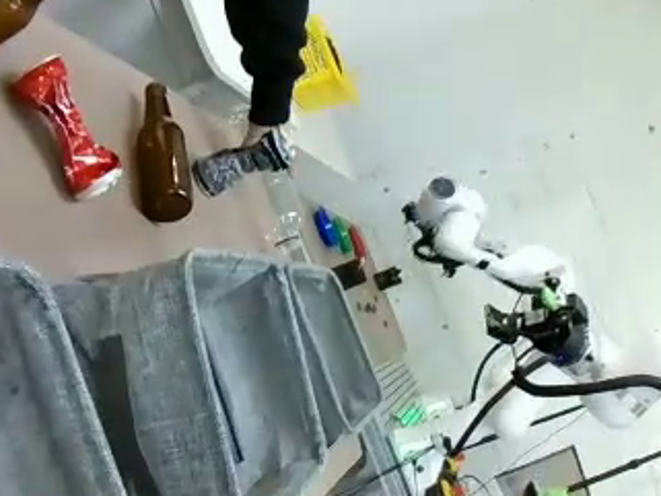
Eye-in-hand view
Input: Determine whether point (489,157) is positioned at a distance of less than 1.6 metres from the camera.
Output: No.
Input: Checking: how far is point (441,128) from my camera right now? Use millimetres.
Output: 3653 millimetres.
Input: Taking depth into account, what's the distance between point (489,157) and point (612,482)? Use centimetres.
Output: 168.9 centimetres.
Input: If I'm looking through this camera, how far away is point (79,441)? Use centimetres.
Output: 39.1 centimetres.
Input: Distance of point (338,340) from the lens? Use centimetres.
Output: 113.1 centimetres.
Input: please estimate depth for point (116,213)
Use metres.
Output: 0.701 metres.
